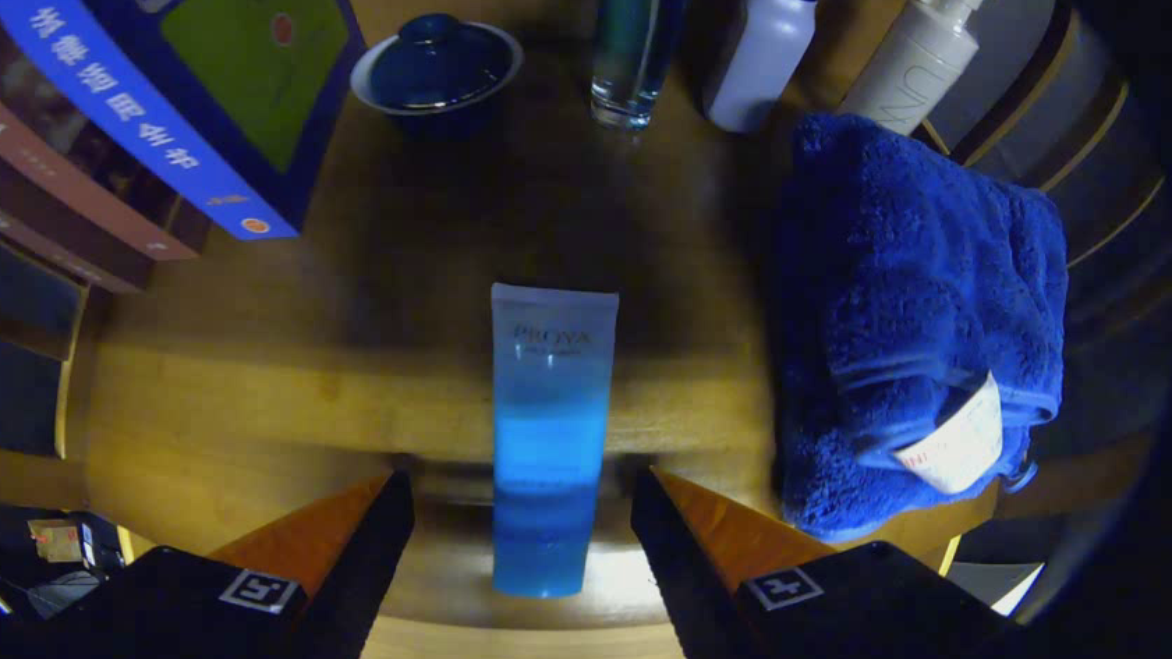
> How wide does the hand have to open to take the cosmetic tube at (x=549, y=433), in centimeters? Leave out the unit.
3.7
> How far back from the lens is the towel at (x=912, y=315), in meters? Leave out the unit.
0.094
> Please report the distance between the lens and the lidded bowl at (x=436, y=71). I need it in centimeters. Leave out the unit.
16.1
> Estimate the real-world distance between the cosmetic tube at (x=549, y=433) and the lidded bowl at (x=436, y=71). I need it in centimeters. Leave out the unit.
16.4
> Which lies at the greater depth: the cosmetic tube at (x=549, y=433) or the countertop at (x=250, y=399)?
countertop
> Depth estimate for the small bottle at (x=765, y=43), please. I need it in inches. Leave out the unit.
5.5
